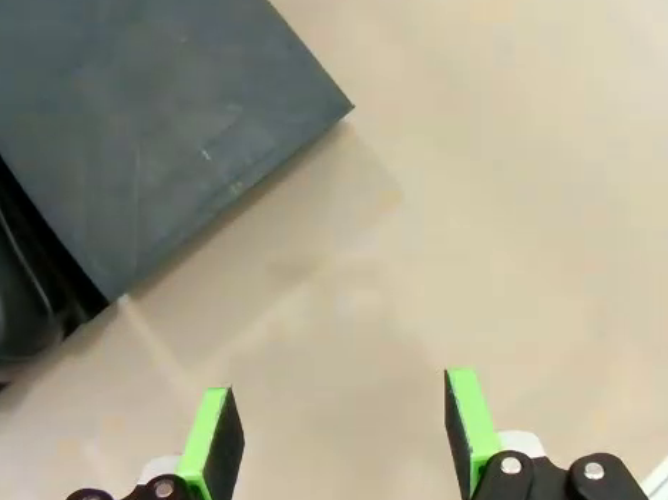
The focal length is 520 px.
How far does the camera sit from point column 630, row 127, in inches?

Estimated at 15.7 in.

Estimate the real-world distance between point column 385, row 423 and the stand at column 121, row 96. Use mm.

Roughly 302 mm.

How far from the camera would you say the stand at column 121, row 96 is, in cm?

I'd estimate 31.8 cm.

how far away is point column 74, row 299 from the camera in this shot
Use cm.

Approximately 32.7 cm.

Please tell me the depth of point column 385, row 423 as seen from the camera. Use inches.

Maybe 14.8 in.

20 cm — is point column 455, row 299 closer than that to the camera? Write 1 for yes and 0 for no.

0

